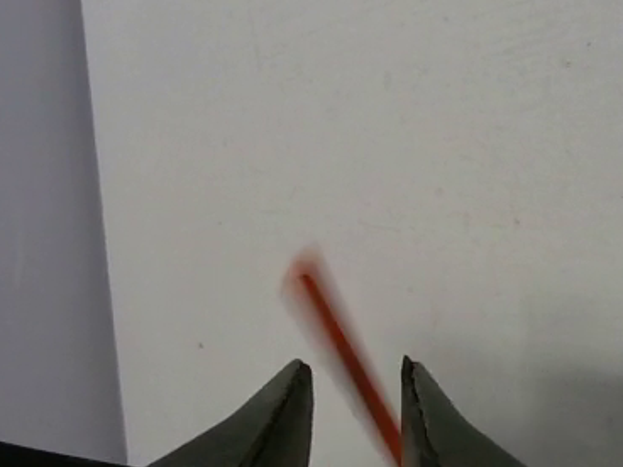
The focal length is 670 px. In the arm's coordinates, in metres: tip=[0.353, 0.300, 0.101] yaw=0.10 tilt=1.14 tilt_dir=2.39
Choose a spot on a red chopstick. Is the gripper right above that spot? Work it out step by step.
Red chopstick: pixel (307, 276)
Spot straight below the gripper: (602, 339)
Error right in the image ≈ -0.176 m
Error up in the image ≈ 0.005 m
Image right, in the arm's axes = (cos(yaw), sin(yaw)) = (cos(0.10), sin(0.10)) = (0.995, 0.100)
Image up, in the arm's axes = (-sin(yaw), cos(yaw)) = (-0.100, 0.995)
Move = error right × image right + error up × image up = -0.176 × (0.995, 0.100) + 0.005 × (-0.100, 0.995) = (-0.176, -0.013) m
Target = tip + move = (0.353, 0.300) + (-0.176, -0.013) = (0.177, 0.287) m
Distance to move = √((-0.176)² + (-0.013)²) = 0.176 m
Lined up (within 0.02 m)? 0.176 ≥ 0.02, so no
